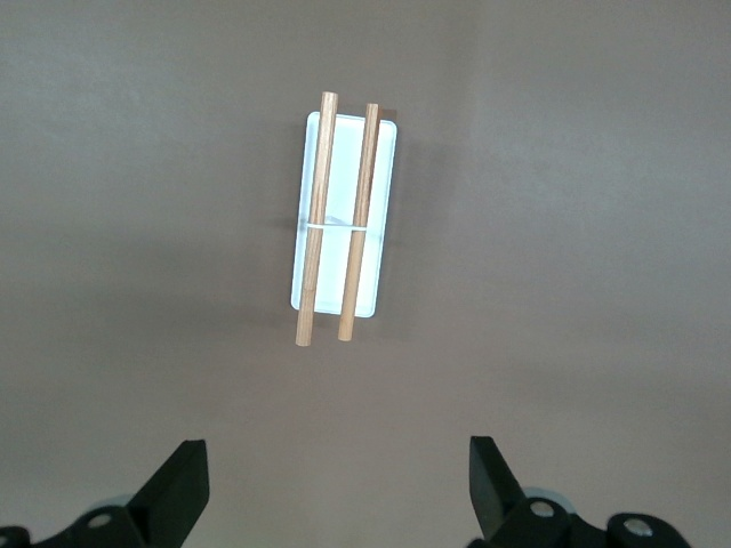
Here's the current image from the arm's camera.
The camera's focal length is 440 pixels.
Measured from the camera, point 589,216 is 54.9 cm away.
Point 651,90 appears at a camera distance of 52.2 cm.
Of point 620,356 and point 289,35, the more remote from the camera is point 620,356.
